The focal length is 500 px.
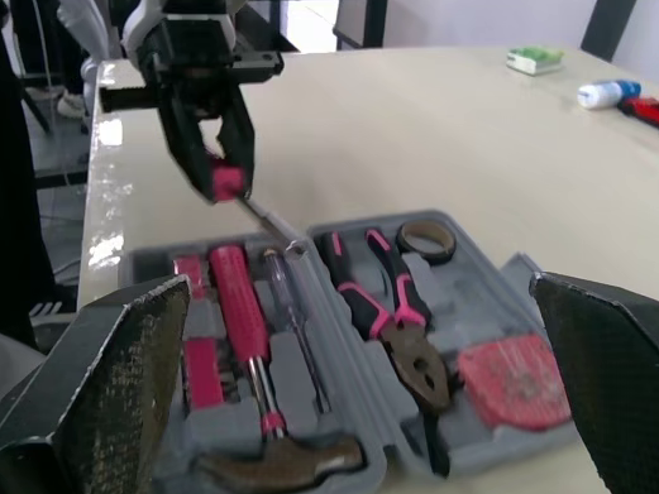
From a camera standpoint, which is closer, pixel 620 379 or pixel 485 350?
pixel 620 379

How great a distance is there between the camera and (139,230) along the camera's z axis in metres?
0.386

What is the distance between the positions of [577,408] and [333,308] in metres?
0.221

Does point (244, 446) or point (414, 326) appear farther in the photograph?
point (414, 326)

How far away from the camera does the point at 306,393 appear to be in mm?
258

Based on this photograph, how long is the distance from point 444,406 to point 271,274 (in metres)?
0.143

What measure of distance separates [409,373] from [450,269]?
102 mm

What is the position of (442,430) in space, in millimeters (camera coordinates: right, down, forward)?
(57, 93, 249)

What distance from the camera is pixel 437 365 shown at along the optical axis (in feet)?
0.904

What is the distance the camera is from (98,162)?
0.472 m

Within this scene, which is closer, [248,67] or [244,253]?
[248,67]

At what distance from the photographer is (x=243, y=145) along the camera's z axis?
281 millimetres

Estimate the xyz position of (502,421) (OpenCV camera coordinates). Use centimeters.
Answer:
(8.8, 8.9, 24.9)

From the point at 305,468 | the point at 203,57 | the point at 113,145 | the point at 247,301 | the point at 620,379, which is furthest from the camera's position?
the point at 113,145

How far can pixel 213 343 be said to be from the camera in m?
0.280

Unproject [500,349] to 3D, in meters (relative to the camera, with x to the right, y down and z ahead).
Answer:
(0.097, 0.058, 0.282)

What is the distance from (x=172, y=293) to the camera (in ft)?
0.306

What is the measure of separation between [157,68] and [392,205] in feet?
0.722

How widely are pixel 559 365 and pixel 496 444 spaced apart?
17.0 cm

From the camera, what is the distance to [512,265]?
32.7cm

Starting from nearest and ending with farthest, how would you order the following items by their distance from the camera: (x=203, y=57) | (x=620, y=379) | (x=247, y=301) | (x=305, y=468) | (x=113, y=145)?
1. (x=620, y=379)
2. (x=305, y=468)
3. (x=203, y=57)
4. (x=247, y=301)
5. (x=113, y=145)

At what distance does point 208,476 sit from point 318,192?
26.5cm

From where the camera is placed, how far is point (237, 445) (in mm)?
234
